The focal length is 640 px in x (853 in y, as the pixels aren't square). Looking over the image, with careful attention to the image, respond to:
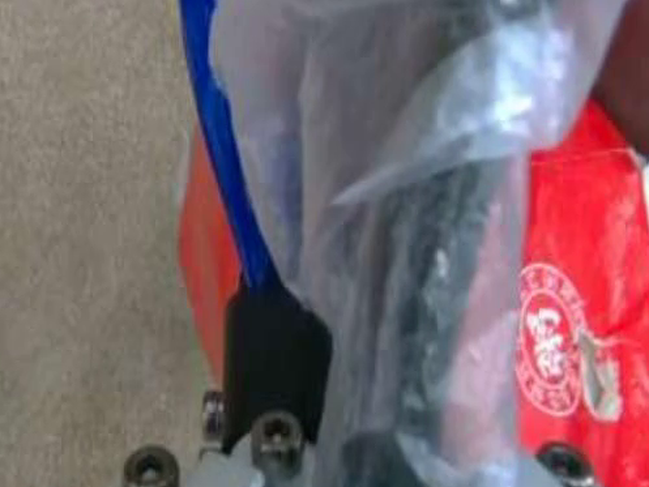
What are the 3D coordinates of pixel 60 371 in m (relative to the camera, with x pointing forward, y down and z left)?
(0.395, 0.062, 0.171)

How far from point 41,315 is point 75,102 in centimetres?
11.3

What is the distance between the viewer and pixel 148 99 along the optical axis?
17.37 inches

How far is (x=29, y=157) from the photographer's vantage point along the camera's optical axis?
0.409m

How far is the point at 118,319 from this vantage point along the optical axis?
16.17 inches

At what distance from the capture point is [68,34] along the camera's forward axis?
43.1cm

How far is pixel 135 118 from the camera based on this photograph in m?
0.436

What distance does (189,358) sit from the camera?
0.421m

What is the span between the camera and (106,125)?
0.429 metres

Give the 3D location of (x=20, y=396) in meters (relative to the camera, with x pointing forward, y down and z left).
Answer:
(0.384, 0.073, 0.194)

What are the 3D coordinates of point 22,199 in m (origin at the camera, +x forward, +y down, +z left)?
(0.403, -0.022, 0.200)

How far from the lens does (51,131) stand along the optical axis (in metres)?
0.417

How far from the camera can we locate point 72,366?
0.398m
